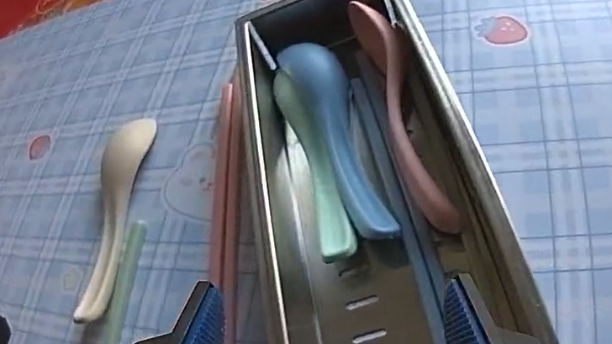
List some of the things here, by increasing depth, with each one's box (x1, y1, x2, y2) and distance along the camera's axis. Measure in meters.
1. green spoon: [273, 71, 356, 262]; 0.228 m
2. pink spoon: [348, 1, 462, 234]; 0.266 m
3. blue spoon: [277, 43, 401, 240]; 0.273 m
4. white spoon: [73, 119, 157, 323]; 0.307 m

